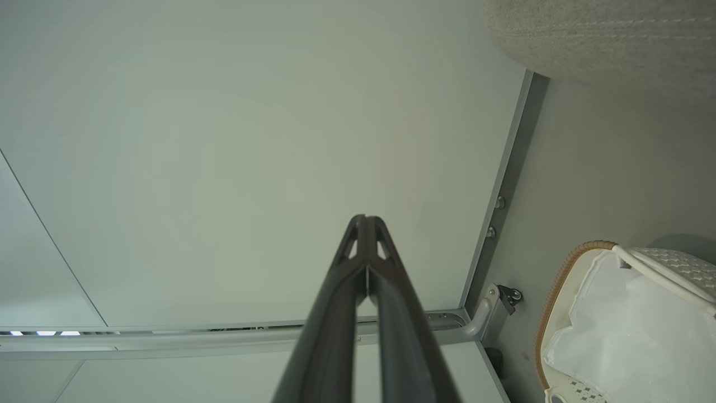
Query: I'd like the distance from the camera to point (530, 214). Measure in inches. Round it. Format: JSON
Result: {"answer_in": 27}
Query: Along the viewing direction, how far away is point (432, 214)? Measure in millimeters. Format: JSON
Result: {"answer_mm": 744}
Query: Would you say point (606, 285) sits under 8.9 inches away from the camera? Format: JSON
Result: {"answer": false}
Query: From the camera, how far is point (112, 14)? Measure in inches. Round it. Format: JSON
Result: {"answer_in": 18}
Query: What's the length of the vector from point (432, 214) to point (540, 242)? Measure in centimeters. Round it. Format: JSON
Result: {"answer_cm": 26}
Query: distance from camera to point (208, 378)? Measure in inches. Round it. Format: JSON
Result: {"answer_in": 29}
